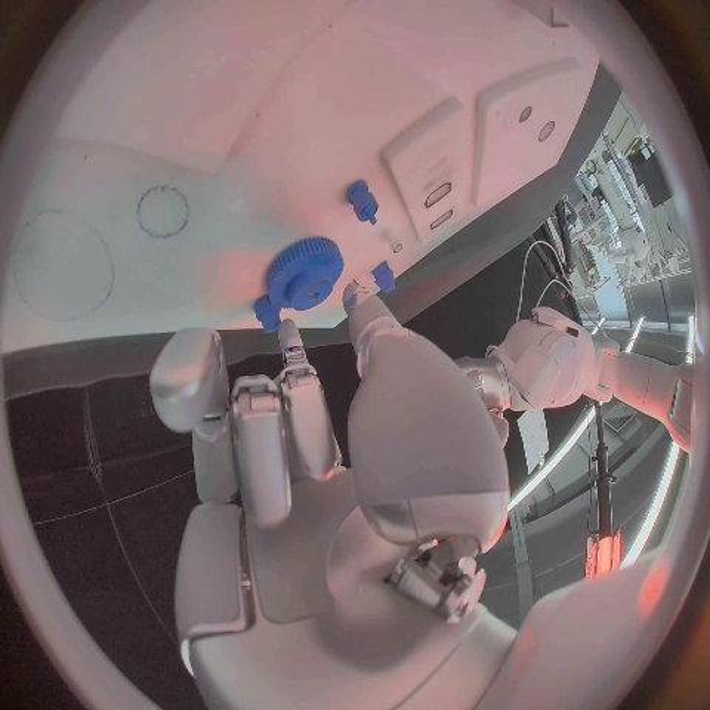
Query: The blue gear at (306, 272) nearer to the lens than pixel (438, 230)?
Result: Yes.
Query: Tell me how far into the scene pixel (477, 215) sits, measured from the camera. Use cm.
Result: 19.1 cm.
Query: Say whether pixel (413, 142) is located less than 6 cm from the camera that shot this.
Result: No.
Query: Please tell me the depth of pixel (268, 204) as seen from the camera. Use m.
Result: 0.087 m.
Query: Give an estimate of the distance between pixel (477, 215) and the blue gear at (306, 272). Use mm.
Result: 217 mm.
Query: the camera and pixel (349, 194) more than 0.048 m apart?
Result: Yes.
